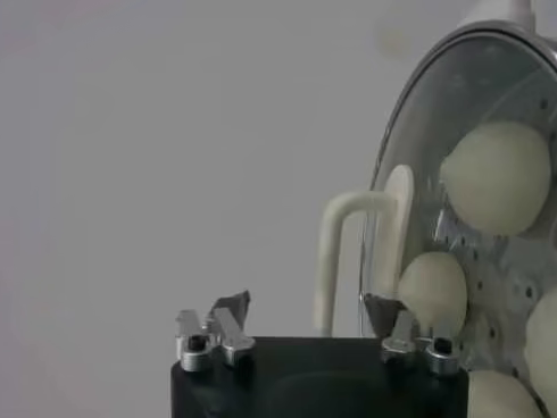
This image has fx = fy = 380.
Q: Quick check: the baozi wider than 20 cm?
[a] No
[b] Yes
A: a
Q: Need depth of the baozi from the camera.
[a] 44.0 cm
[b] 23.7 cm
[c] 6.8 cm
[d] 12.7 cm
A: b
